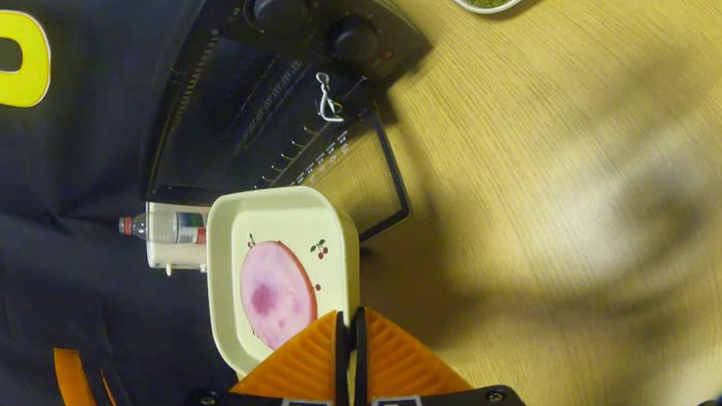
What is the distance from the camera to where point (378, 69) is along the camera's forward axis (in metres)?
0.245

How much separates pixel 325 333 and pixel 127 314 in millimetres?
1261

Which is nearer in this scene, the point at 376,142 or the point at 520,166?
the point at 520,166

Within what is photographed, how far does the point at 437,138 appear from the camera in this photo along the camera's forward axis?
0.242 meters

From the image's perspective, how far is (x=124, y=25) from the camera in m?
0.398

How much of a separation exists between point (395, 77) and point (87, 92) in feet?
2.284

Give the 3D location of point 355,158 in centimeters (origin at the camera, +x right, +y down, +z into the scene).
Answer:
(-0.4, -4.2, 25.7)

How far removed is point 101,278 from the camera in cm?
93.0

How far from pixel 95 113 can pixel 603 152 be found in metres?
0.879

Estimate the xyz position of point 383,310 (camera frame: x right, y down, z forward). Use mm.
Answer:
(22, 115, 282)

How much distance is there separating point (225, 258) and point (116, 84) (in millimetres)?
626

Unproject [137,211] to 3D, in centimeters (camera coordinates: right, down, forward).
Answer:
(-69.5, 4.2, 80.6)

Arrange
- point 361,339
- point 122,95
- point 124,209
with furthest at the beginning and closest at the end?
1. point 124,209
2. point 122,95
3. point 361,339

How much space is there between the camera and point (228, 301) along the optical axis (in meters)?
0.213

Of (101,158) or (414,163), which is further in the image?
(101,158)

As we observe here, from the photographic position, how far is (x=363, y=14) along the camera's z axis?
184 millimetres

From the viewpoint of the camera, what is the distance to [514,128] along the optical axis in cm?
19.1

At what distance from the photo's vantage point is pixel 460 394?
6.9 cm

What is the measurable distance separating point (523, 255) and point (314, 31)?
22.5 centimetres

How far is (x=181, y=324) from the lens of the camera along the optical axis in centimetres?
97.4

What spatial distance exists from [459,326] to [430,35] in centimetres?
27.8

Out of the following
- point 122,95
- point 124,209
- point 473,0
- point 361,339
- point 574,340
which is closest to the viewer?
point 361,339

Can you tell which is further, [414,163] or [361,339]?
[414,163]
